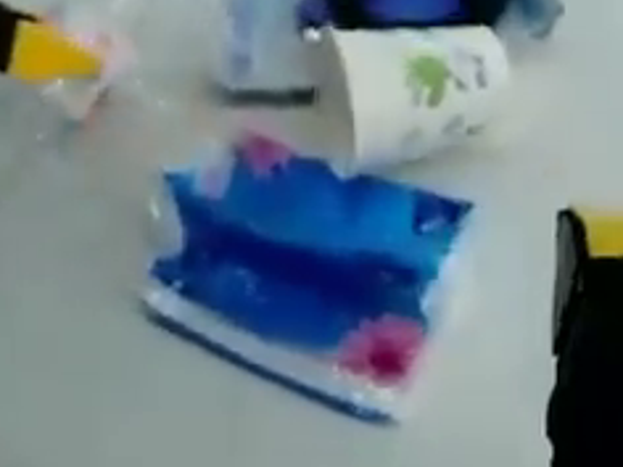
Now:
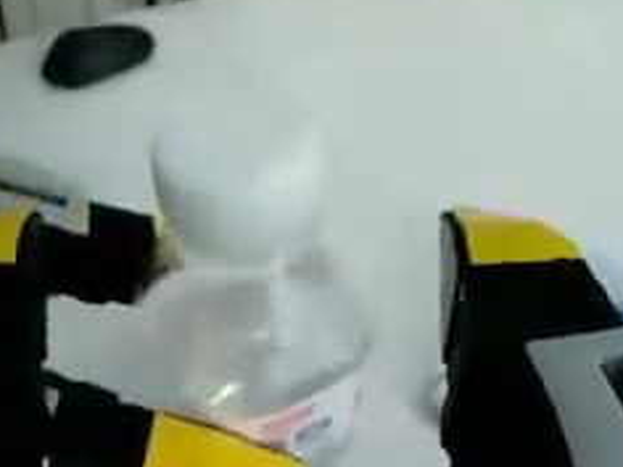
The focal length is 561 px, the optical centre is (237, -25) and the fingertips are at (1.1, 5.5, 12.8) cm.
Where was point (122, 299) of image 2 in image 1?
[0, 67]
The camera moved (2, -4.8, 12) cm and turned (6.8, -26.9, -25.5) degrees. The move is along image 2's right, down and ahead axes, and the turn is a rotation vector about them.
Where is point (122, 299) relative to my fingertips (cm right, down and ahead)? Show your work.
Same point in image 1: (0, 67)
Lens distortion: too large to triangulate
Depth by eye ≈ 14.7 cm
Right of the camera ≈ -3.5 cm
Down from the camera ≈ 9.8 cm
Offset = (right, down, depth) - fingertips = (-3.5, 9.8, 14.7) - (1.1, 5.5, 12.8) = (-4.6, 4.3, 1.9) cm
Between the fingers? no
